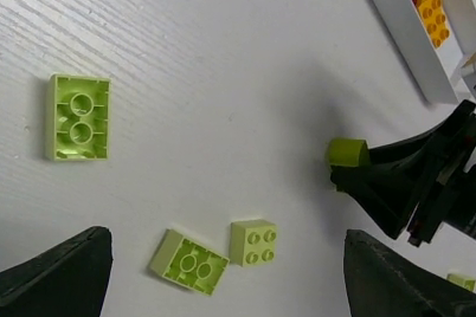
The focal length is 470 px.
If the square green lego at pixel column 255, row 235 were nudged slightly rightward in the image, would it get farther sideways from the lime green lego at pixel column 78, row 99? Answer in JSON.
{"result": "yes"}
After giving the photo a quarter turn to the right, is the gripper above or below the lime green lego at pixel column 78, row 99? Answer in JSON.
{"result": "below"}
